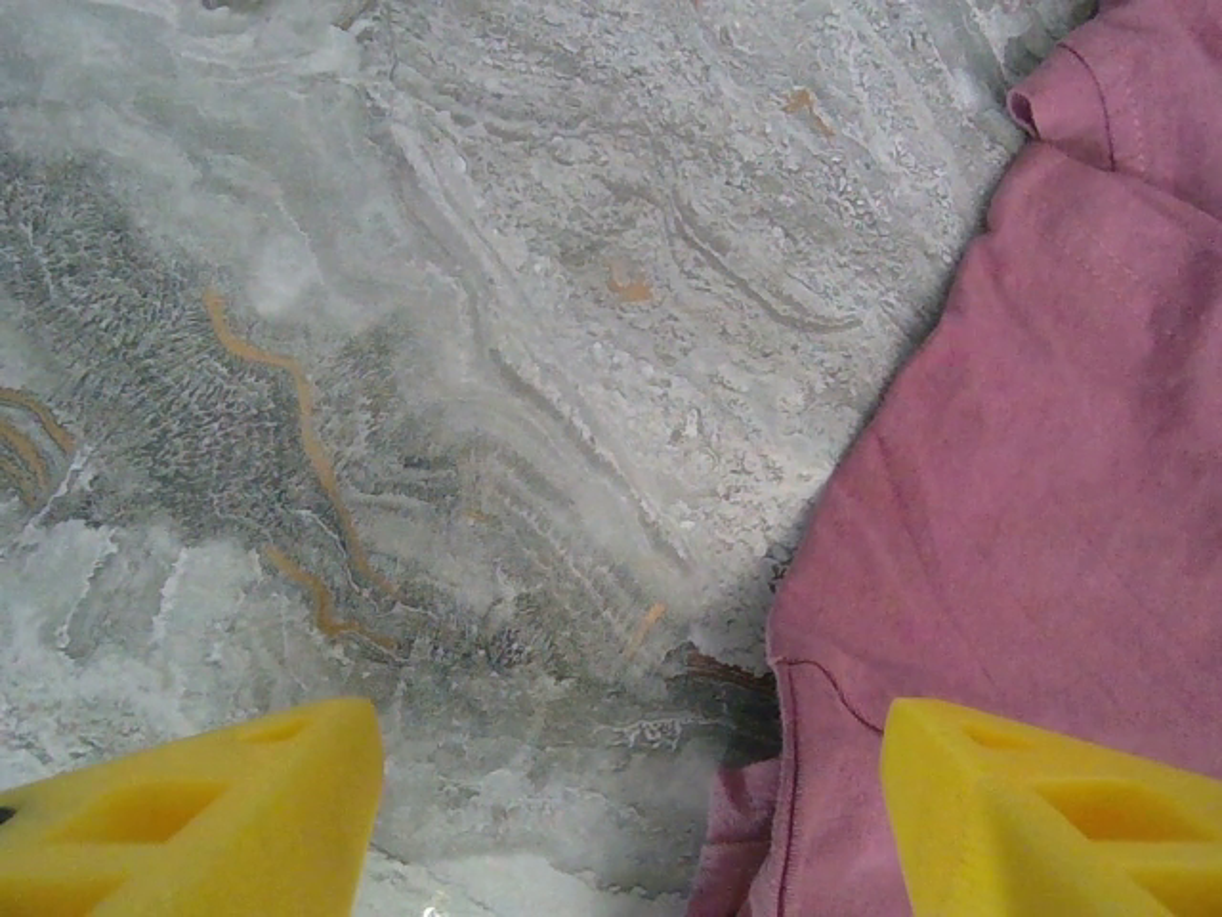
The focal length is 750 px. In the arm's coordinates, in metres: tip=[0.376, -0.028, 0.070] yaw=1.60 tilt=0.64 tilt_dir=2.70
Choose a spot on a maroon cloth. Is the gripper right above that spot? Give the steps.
Maroon cloth: at (1012, 558)
Spot straight below the gripper: (542, 672)
Error right in the image ≈ 0.106 m
Error up in the image ≈ 0.020 m
Image right, in the arm's axes = (cos(yaw), sin(yaw)) = (cos(1.60), sin(1.60)) = (-0.029, 1.000)
Image up, in the arm's axes = (-sin(yaw), cos(yaw)) = (-1.000, -0.029)
Move = error right × image right + error up × image up = 0.106 × (-0.029, 1.000) + 0.020 × (-1.000, -0.029) = (-0.023, 0.105) m
New position = tip + move = (0.376, -0.028) + (-0.023, 0.105) = (0.353, 0.077) m
Distance to move = √((-0.023)² + 0.105²) = 0.107 m
Lined up (within 0.02 m)? 0.107 ≥ 0.02, so no
